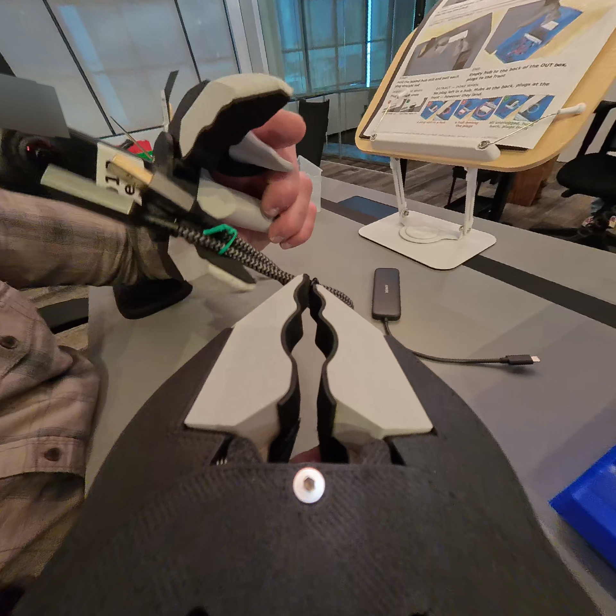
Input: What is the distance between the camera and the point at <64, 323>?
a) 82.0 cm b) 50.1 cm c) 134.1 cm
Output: b
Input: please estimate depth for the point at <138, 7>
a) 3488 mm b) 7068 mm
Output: a
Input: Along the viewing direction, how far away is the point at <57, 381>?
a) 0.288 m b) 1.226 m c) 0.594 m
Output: a
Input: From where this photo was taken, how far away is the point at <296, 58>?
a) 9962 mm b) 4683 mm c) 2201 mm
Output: b
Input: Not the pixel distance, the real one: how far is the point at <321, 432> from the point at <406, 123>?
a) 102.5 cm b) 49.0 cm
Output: b
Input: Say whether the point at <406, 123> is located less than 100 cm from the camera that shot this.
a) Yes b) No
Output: a
